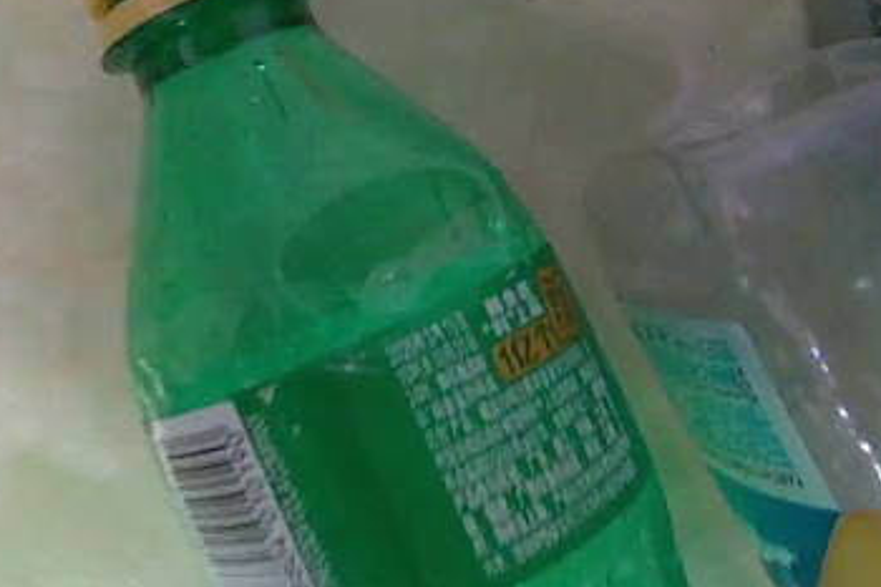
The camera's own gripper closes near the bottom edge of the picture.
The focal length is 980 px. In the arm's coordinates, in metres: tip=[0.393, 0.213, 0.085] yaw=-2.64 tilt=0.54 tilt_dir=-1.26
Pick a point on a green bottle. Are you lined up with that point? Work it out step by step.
Green bottle: pixel (381, 416)
Spot straight below the gripper: (316, 539)
Gap right in the image ≈ 0.007 m
Gap up in the image ≈ 0.012 m
Image right, in the arm's axes = (cos(yaw), sin(yaw)) = (cos(-2.64), sin(-2.64)) = (-0.877, -0.481)
Image up, in the arm's axes = (-sin(yaw), cos(yaw)) = (0.481, -0.877)
Move = gap right × image right + gap up × image up = 0.007 × (-0.877, -0.481) + 0.012 × (0.481, -0.877) = (0.000, -0.014) m
New position = tip + move = (0.393, 0.213) + (0.000, -0.014) = (0.393, 0.199) m
Distance to move = √(0.000² + (-0.014)²) = 0.014 m
Lined up (within 0.02 m)? 0.014 < 0.02, so yes
